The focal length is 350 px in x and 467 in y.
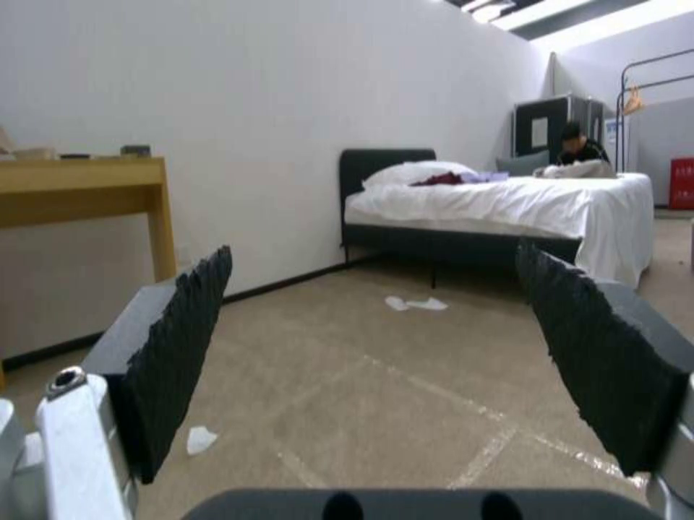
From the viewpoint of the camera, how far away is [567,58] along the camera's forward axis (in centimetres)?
574.9

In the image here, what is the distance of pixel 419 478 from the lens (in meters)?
0.96

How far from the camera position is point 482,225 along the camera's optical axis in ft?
7.10

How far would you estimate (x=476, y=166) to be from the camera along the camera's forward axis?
4577mm

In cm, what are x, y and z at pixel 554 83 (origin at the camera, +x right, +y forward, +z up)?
(351.0, 592.1, 224.5)

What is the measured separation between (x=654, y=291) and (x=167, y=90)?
3.11m

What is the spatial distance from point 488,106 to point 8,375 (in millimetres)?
5065

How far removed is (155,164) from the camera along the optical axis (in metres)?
1.85

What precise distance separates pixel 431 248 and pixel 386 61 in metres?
1.73

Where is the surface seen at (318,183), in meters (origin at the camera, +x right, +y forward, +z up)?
(-0.245, 2.997, 0.487)

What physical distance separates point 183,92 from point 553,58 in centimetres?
610.1

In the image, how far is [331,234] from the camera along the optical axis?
3.10 meters

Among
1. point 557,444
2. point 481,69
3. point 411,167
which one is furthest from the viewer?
point 481,69

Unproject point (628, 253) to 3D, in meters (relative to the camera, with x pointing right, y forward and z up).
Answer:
(1.558, 1.936, 0.029)

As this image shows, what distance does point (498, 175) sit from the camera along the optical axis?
2862 millimetres

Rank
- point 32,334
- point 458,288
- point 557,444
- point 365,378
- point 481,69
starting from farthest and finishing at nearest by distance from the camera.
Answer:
1. point 481,69
2. point 458,288
3. point 32,334
4. point 365,378
5. point 557,444

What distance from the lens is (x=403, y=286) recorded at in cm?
260.3

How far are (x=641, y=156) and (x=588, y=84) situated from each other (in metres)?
1.20

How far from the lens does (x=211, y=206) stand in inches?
95.49

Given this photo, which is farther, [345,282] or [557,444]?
[345,282]

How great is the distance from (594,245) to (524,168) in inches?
126.60

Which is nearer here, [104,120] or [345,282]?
[104,120]

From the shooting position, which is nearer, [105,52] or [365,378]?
[365,378]
